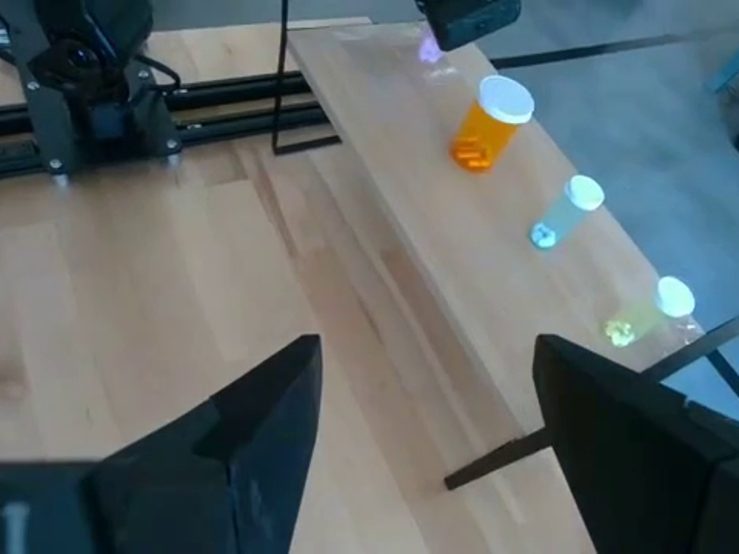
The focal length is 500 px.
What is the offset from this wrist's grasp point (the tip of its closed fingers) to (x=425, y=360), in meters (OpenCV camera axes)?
(0.044, 0.064, 0.377)

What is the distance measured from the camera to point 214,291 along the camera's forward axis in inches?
18.38

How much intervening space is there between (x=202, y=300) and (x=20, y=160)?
0.217 metres

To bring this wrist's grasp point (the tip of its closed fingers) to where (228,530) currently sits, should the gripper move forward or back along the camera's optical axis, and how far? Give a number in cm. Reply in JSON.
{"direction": "back", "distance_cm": 4.9}

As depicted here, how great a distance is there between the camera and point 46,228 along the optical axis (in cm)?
45.6

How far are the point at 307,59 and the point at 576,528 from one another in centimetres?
48.4

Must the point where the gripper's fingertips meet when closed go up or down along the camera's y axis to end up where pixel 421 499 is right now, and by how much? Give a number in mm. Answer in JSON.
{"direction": "down", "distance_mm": 170}

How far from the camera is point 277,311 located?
1.552 ft

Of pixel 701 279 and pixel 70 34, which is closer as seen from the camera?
pixel 70 34

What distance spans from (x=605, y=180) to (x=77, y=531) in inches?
87.94

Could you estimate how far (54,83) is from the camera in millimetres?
429

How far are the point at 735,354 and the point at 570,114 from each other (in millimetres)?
1161

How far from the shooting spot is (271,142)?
0.571m

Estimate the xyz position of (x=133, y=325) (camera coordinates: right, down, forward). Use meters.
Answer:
(-0.205, 0.042, 0.432)

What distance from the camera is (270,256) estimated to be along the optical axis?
1.645 feet

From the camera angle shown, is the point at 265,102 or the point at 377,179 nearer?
the point at 377,179

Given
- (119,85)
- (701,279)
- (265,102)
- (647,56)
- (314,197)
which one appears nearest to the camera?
(119,85)

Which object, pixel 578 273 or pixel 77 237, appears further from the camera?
pixel 77 237

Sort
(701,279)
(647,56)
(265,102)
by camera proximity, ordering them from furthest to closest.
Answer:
(647,56) → (701,279) → (265,102)

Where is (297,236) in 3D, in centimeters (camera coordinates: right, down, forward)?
(-7.5, -4.3, 52.3)

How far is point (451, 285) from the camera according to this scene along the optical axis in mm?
357

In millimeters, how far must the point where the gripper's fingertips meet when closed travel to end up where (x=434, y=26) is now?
281

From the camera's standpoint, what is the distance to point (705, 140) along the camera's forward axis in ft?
7.680

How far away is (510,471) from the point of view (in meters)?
0.451

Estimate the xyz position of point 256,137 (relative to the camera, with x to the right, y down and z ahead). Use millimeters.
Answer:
(-131, -162, 576)

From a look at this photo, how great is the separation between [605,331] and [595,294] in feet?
0.104

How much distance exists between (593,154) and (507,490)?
1.951 m
